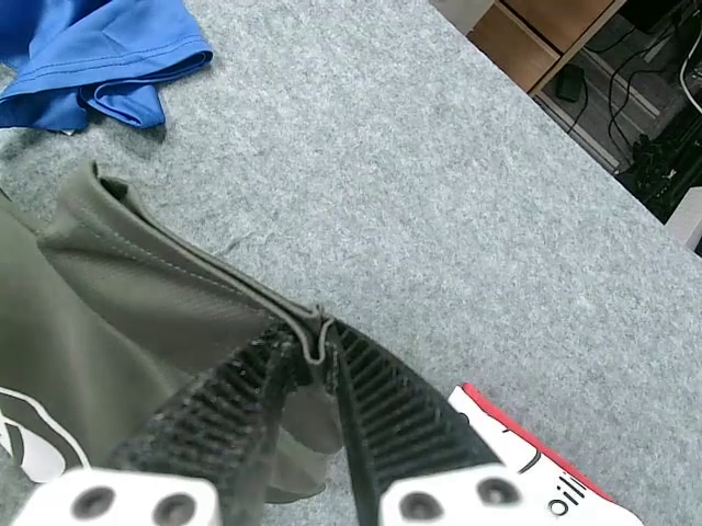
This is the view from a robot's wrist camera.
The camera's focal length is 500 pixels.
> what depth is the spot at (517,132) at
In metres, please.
about 0.408 metres
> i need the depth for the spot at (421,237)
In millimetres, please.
about 371 millimetres
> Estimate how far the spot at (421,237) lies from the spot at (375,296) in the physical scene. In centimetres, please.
about 5.8 centimetres
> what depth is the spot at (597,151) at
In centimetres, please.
about 127.7 centimetres
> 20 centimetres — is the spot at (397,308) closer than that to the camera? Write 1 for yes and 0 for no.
0
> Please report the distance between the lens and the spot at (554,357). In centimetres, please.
about 36.7 centimetres
